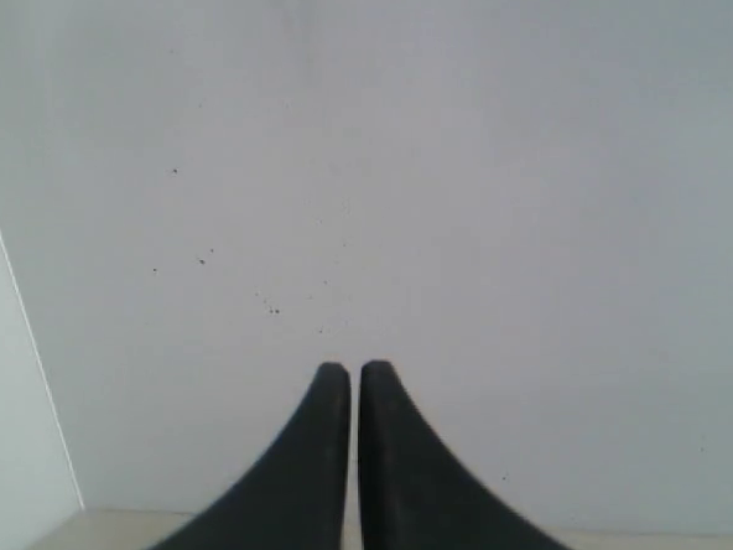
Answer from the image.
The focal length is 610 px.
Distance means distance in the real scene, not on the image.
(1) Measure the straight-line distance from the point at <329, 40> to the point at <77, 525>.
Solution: Approximately 729 mm.
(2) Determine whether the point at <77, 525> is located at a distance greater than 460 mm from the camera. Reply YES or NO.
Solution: YES
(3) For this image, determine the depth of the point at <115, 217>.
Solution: I'd say 732 mm.
